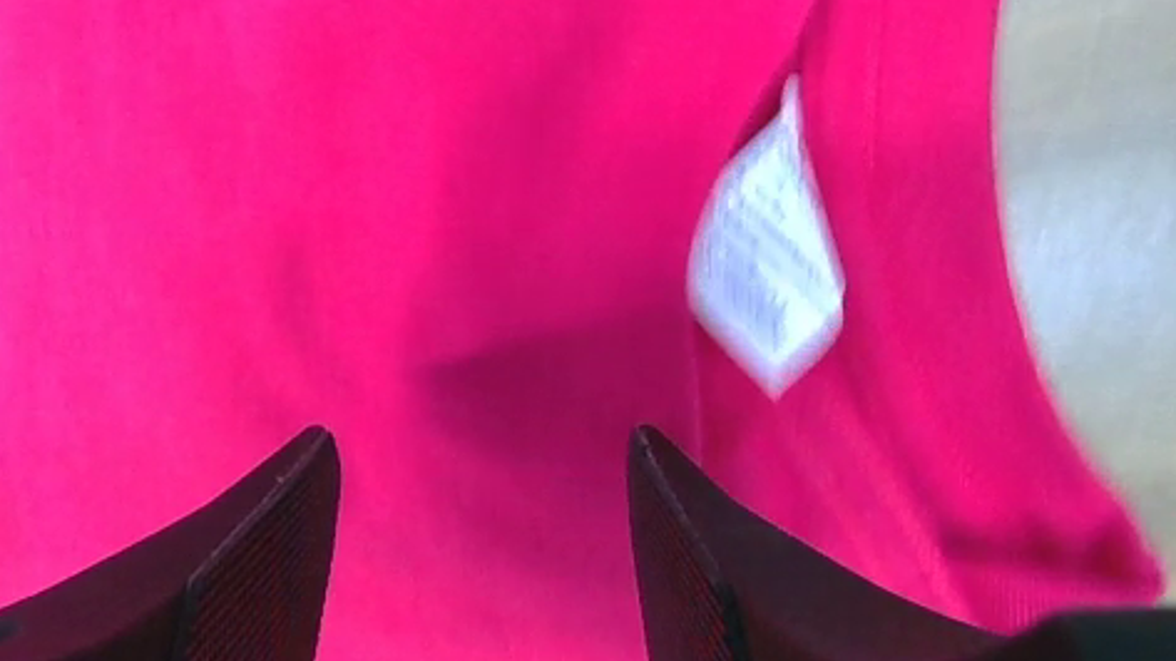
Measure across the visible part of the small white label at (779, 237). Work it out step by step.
Physical span ≈ 2.0 cm
Endpoints: (692, 258), (827, 226)
Span in the image = sqrt((827 - 692)^2 + (258 - 226)^2) = 139 px
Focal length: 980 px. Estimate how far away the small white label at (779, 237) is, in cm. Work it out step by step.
Depth = focal length * physical span / span in the image = 980 * 2.0 / 139 = 14.1 cm
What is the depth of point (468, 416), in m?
0.176
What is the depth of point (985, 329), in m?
0.154
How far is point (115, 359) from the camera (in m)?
0.183
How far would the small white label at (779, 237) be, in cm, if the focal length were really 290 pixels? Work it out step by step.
Depth = focal length * physical span / span in the image = 290 * 2.0 / 139 = 4.2 cm
